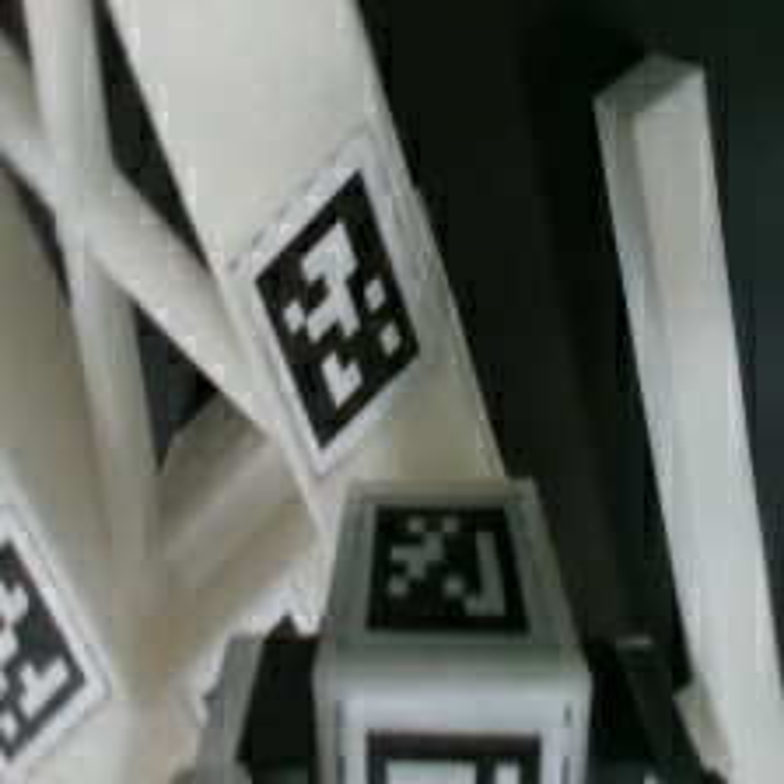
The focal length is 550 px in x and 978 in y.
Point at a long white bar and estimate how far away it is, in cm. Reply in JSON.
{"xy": [656, 127], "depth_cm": 15.2}
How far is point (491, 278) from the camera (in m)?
0.19
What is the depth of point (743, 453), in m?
0.17
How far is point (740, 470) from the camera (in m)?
0.18
